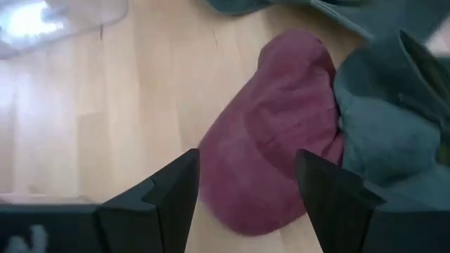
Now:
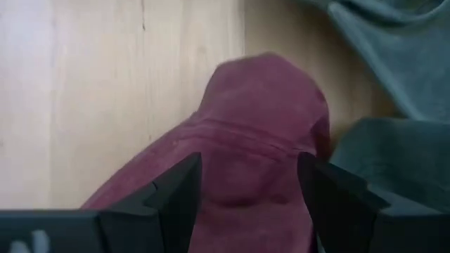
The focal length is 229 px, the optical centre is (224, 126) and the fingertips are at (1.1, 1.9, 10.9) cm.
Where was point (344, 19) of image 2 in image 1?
[322, 5]
